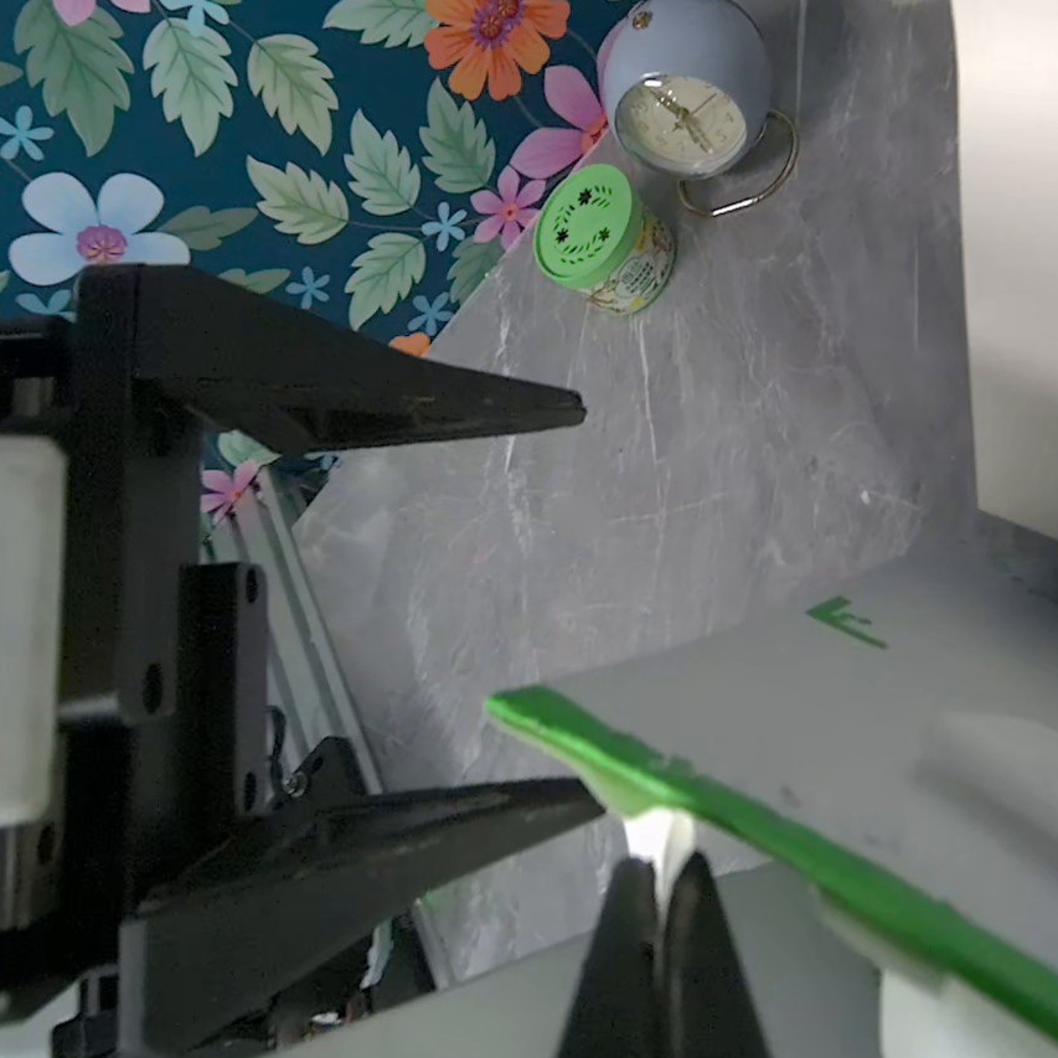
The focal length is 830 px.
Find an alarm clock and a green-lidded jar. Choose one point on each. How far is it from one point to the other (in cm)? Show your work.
Alarm clock: pixel (686, 82), depth: about 41.2 cm
Green-lidded jar: pixel (603, 247), depth: about 45.4 cm
Offset in the image plane: about 7.9 cm
Depth offset = 45.4 - 41.2 = 4.2 cm
Total distance = sqrt(offset in the image plane^2 + depth offset^2) = sqrt(7.9^2 + 4.2^2) = 8.9 cm
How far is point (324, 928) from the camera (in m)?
0.156
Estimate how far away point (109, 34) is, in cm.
44.4
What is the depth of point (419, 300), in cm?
63.6
